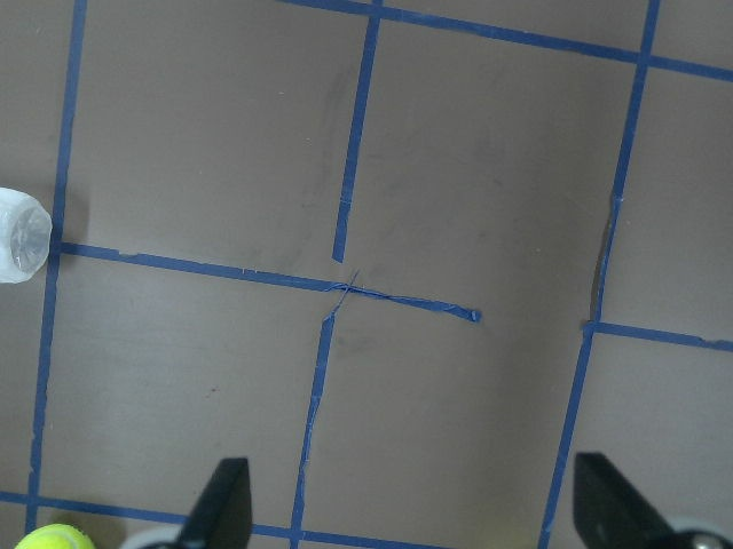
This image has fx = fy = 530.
Input: The spot at pixel column 556, row 507 or the spot at pixel column 40, row 239: which one is farther away from the camera? Answer in a sentence.
Output: Between the spot at pixel column 40, row 239 and the spot at pixel column 556, row 507, the one that lies farther from the camera is the spot at pixel column 556, row 507.
Input: Let me know the depth of the spot at pixel column 694, row 333. Answer in a sentence.
Output: The spot at pixel column 694, row 333 has a depth from the camera of 49.2 centimetres.
Input: i need the depth for the spot at pixel column 99, row 245
Answer in a sentence.
Output: The camera is separated from the spot at pixel column 99, row 245 by 46.3 centimetres.
Input: Need depth of the spot at pixel column 568, row 415 from the camera. Answer in a sentence.
Output: The distance from the camera to the spot at pixel column 568, row 415 is 49.9 centimetres.
Input: Measure how far the spot at pixel column 40, row 239 and the spot at pixel column 99, row 245 are from each other. Answer in a sentence.
Output: A straight line from the spot at pixel column 40, row 239 to the spot at pixel column 99, row 245 would be 4.4 centimetres long.
Input: Camera distance of the spot at pixel column 173, row 41? Answer in a sentence.
Output: From the viewpoint of this photo, the spot at pixel column 173, row 41 is 44.4 centimetres away.
Input: Kindly provide the distance between the spot at pixel column 556, row 507 and the spot at pixel column 56, row 461. Answer in a sentence.
Output: The distance of the spot at pixel column 556, row 507 from the spot at pixel column 56, row 461 is about 47.0 centimetres.
